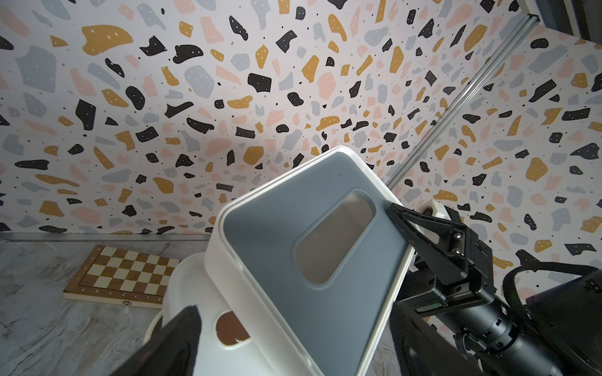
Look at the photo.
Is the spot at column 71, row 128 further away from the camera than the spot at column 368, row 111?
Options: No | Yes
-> No
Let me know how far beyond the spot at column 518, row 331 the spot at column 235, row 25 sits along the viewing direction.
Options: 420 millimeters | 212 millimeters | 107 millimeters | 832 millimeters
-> 212 millimeters
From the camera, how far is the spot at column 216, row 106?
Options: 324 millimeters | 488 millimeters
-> 488 millimeters
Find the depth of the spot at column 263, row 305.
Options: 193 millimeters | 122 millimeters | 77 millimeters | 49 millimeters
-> 122 millimeters
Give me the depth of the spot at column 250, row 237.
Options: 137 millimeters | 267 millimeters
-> 137 millimeters
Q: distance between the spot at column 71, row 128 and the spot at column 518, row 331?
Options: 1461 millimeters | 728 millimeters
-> 728 millimeters
